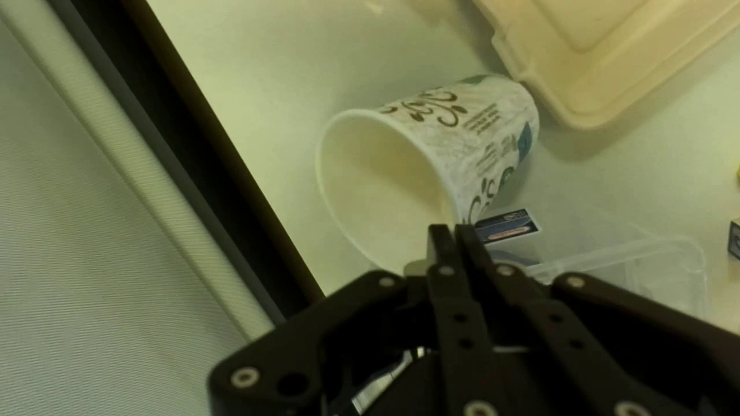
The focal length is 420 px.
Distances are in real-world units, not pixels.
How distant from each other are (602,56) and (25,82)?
13.83 inches

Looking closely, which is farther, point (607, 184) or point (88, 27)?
point (88, 27)

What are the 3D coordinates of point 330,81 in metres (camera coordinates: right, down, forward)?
(-0.028, -0.084, 0.279)

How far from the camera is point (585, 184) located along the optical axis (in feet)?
1.019

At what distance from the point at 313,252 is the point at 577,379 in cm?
27.9

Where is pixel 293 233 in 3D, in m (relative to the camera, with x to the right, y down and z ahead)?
(-0.063, 0.018, 0.335)

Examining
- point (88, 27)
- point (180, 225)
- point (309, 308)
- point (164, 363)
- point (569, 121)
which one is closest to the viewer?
point (309, 308)

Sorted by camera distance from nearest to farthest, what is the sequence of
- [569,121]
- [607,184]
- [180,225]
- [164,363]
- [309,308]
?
1. [309,308]
2. [569,121]
3. [164,363]
4. [607,184]
5. [180,225]

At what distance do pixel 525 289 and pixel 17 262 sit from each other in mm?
244

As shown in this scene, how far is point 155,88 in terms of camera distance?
58.3cm

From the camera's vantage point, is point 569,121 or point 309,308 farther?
point 569,121

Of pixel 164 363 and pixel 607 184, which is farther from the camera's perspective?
pixel 607 184

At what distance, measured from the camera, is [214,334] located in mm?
339

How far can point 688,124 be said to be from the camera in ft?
0.945

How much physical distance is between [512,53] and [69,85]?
286 mm

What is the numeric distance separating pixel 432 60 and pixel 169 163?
1.569 feet

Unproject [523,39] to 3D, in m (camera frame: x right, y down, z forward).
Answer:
(0.092, -0.104, 0.259)

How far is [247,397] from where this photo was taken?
8.0 centimetres

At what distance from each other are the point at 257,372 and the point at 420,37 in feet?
0.768

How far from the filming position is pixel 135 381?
26.1cm

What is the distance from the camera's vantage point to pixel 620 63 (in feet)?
0.852

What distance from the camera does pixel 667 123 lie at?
288 millimetres

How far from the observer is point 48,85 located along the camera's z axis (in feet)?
0.886
